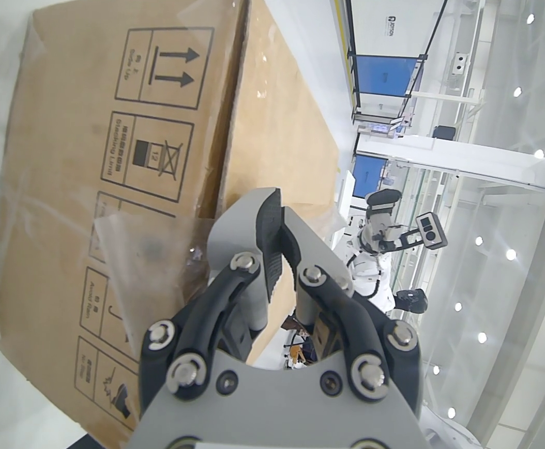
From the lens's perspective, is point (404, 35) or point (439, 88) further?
point (439, 88)

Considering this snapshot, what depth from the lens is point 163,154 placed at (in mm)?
102

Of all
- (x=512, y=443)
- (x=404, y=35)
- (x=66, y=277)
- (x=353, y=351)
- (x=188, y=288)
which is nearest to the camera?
(x=353, y=351)

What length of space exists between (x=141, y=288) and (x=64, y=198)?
68 mm

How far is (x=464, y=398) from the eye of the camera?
5.41 metres

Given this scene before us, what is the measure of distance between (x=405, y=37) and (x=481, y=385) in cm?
702.2

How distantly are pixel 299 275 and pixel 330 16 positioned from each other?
3.26m

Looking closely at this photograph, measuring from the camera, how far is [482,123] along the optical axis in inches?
190.52

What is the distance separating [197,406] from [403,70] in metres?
4.71

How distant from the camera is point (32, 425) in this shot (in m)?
0.22

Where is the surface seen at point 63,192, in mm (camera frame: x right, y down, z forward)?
(-110, -16, 127)

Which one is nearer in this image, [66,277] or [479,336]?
[66,277]

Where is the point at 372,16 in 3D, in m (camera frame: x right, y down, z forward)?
(1.159, -2.428, 2.600)

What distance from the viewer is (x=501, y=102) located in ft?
15.14

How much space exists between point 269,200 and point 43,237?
0.13 metres

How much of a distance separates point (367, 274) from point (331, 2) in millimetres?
2994

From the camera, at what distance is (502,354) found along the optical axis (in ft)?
16.03

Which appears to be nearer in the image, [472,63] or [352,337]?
[352,337]

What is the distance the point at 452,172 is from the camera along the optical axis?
526.3 cm

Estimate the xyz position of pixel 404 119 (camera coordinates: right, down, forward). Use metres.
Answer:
(2.845, -2.280, 5.074)

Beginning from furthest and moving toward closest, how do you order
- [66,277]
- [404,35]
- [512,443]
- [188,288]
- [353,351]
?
[512,443] > [404,35] > [66,277] > [188,288] > [353,351]

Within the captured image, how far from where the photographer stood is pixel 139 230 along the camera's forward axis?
11.0cm

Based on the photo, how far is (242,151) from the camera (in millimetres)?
112
